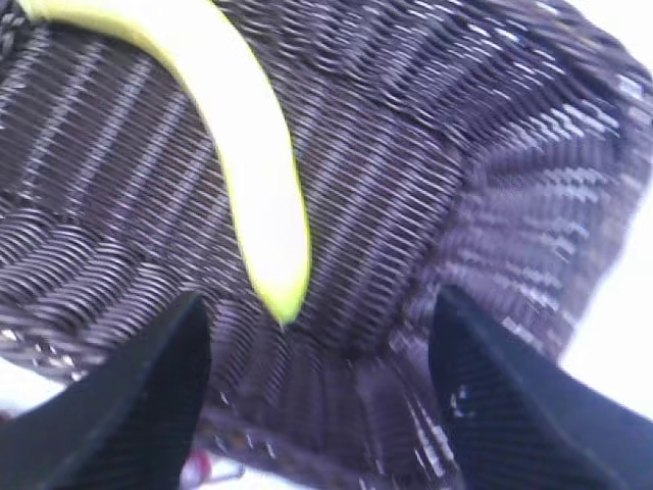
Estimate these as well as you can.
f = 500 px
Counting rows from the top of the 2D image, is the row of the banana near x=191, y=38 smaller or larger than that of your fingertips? smaller
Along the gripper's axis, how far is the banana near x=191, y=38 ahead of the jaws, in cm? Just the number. 16.0
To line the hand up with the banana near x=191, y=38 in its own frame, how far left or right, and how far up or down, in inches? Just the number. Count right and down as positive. -2.4, -2.2
